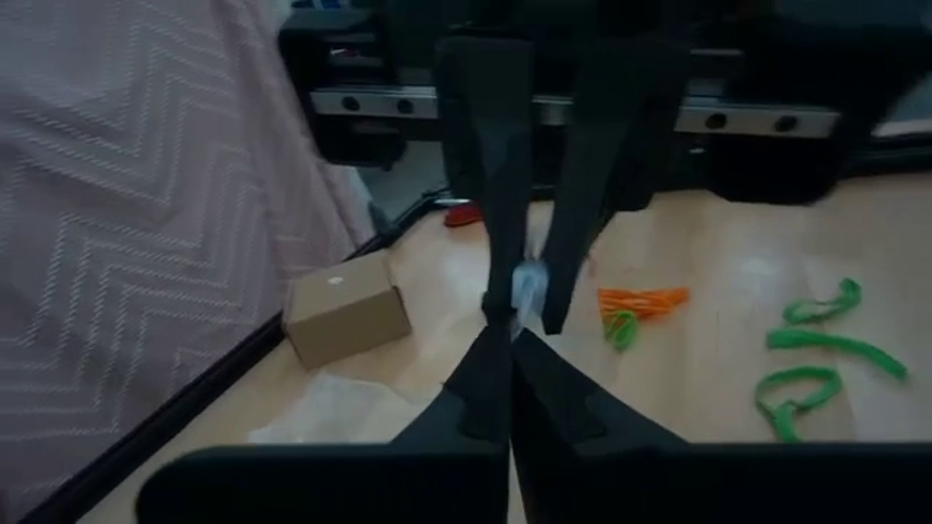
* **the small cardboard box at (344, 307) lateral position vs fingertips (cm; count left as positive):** 12.1
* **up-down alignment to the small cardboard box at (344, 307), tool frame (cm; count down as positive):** 12.1
